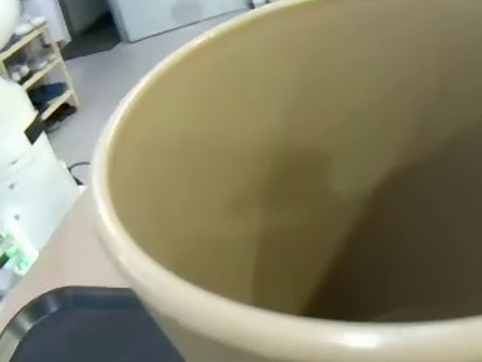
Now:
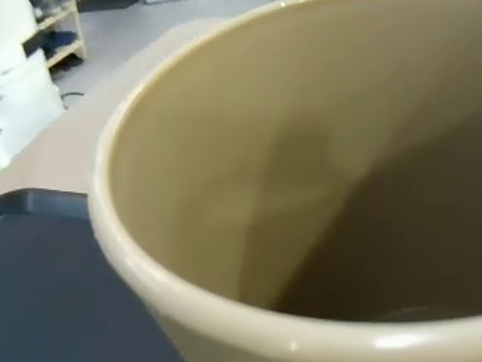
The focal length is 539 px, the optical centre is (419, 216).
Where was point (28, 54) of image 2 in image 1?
[32, 140]
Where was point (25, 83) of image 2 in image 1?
[34, 167]
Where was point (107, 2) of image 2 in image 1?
[91, 46]
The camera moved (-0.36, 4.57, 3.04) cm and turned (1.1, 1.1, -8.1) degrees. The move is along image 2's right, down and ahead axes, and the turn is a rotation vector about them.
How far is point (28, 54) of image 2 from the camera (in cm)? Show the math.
Match in image 1: (32, 140)
Lens distortion: too large to triangulate
Estimated depth ≈ 52.8 cm
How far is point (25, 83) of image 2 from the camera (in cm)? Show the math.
Match in image 1: (34, 167)
Lens distortion: too large to triangulate
Estimated depth ≈ 53.7 cm
